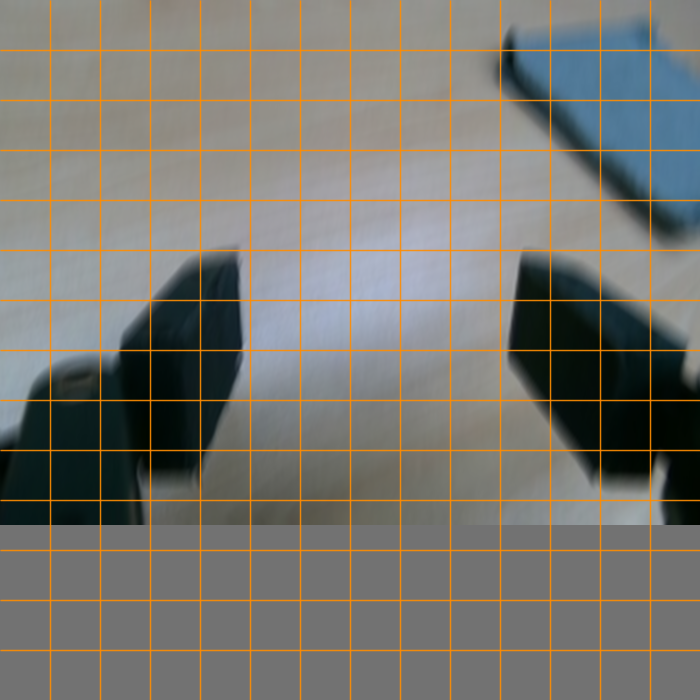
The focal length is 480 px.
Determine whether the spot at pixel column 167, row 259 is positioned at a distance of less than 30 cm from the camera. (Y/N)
Y
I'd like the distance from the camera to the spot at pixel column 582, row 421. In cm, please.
~7.5 cm
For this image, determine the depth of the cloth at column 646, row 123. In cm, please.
~22.5 cm
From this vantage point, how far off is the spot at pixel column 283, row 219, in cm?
~15.0 cm
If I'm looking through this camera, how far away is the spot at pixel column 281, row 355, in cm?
~12.4 cm
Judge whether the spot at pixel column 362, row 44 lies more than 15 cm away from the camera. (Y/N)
Y
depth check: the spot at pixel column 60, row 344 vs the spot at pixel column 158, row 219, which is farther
the spot at pixel column 158, row 219
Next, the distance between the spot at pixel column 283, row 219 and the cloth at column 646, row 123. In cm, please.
~18.3 cm
